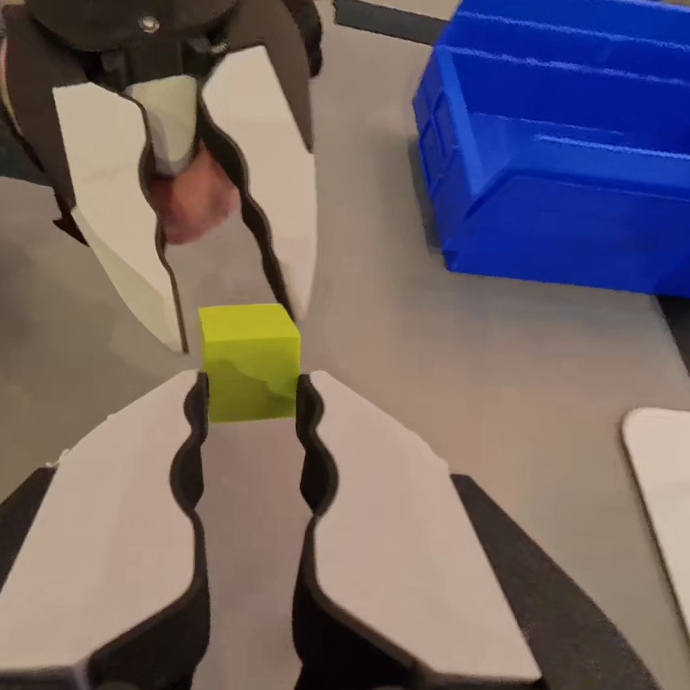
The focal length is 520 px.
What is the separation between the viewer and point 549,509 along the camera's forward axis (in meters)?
0.367

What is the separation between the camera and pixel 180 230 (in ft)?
0.773

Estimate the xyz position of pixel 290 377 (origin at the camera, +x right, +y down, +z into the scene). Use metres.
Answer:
(-0.016, 0.009, 0.136)

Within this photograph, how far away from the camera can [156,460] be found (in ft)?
0.287

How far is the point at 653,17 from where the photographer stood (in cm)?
54.1

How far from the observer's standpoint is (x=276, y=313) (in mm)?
144

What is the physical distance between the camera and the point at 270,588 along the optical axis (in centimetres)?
28.1

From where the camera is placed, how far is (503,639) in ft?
0.217

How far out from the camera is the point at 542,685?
62 mm

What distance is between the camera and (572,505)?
0.373 m
